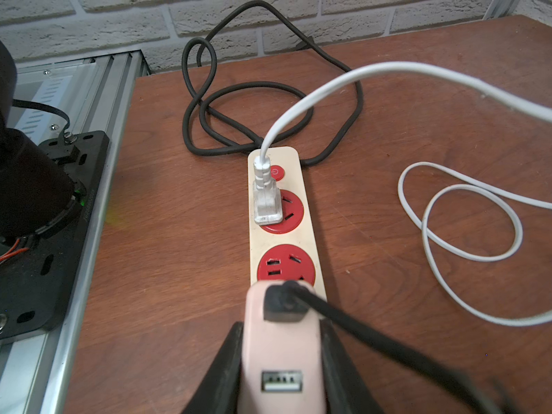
Q: Quick check: how far is point (363,309) from point (343,246) (cm)?
A: 4.3
Q: For this image, determine the depth of point (147,118). Report lengths in cm.
A: 28.8
Q: How far does point (363,309) lie from the point of view of this shot (cm)?
A: 15.5
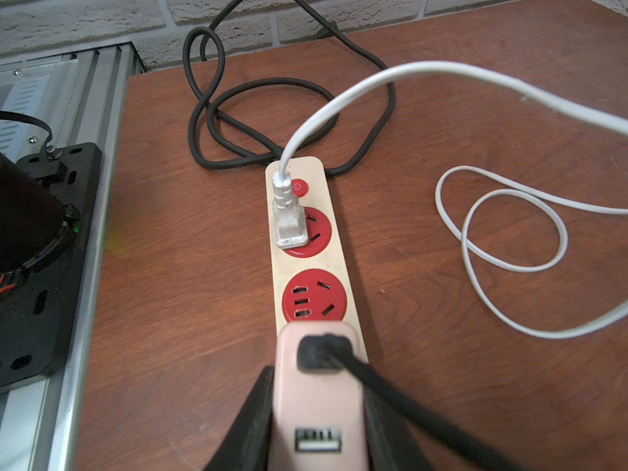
Q: Quick check: how far is point (625,61) from point (249,185) (cm)?
A: 44.8
Q: For this image, determine the depth of point (61,123). Report lengths in cm.
A: 28.3
Q: How far does point (308,283) lie from the point of view of this shot (cm)?
A: 15.1
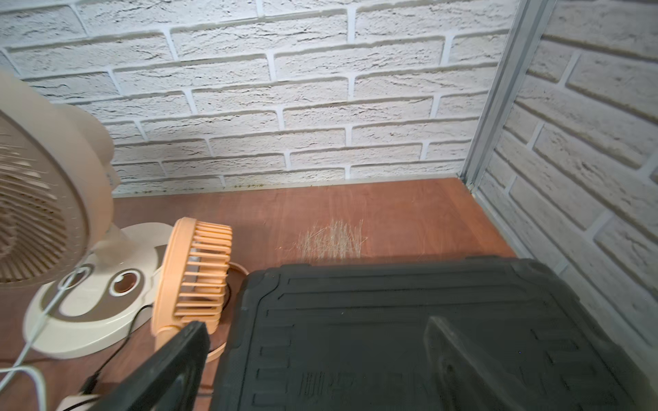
Q: Quick check: how far is point (231,144) from point (397,30) (cm)?
A: 37.9
Q: For this image, determine the depth of point (307,375). Report lengths in cm.
A: 20.5
Q: How far does point (324,321) lie from the point of view of this shot (cm)?
A: 23.8
